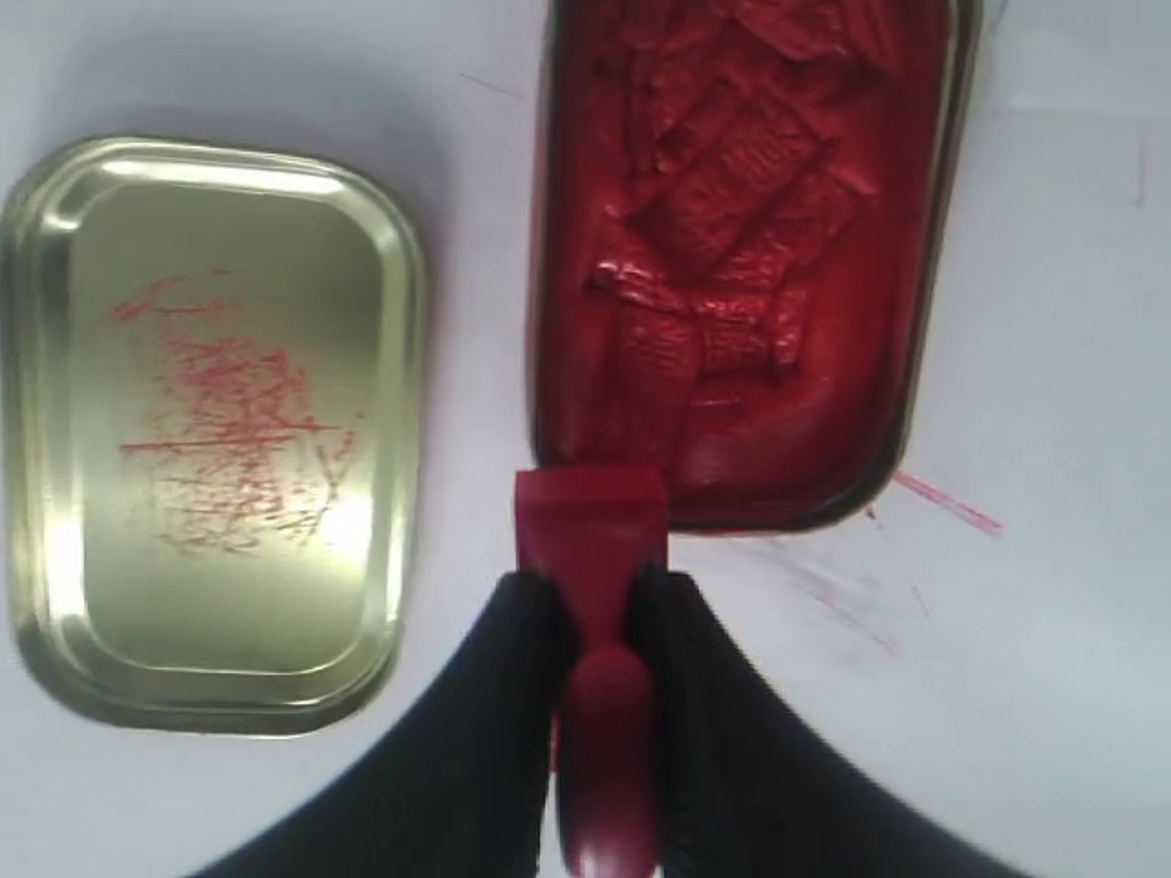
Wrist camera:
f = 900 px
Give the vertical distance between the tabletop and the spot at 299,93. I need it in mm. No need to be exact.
roughly 0 mm
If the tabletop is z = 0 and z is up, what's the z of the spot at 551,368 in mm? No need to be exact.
roughly 17 mm
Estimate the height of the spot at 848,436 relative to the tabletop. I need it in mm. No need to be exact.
roughly 15 mm
